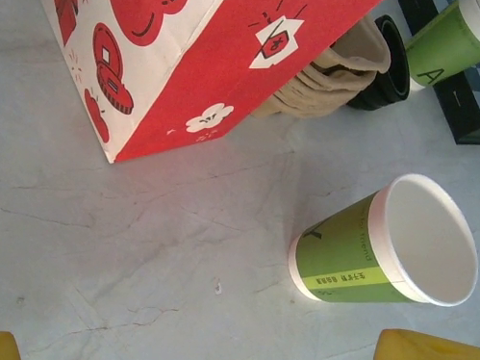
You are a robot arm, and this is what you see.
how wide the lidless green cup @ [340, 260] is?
7.6 centimetres.
